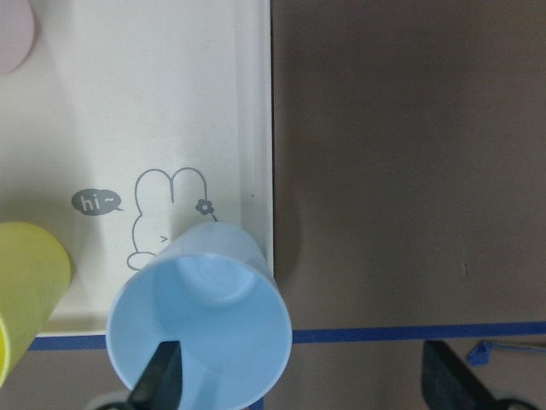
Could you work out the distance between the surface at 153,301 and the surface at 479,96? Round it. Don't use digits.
twenty-two centimetres
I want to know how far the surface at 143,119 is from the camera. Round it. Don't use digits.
twenty-two centimetres
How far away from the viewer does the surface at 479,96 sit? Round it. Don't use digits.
twenty-three centimetres
